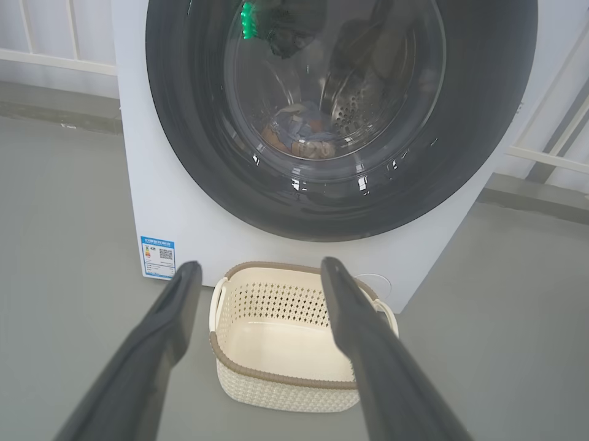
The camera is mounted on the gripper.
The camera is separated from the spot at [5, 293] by 504 mm.
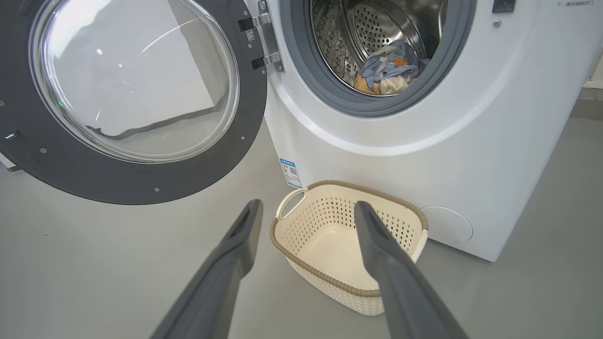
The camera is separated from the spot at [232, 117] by 461 mm.
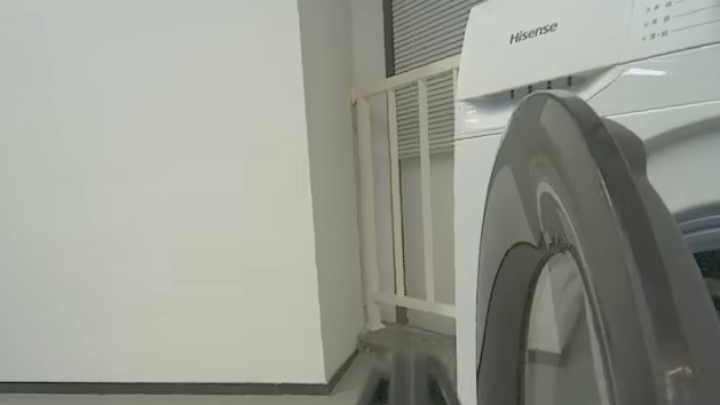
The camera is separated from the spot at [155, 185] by 1646 mm.
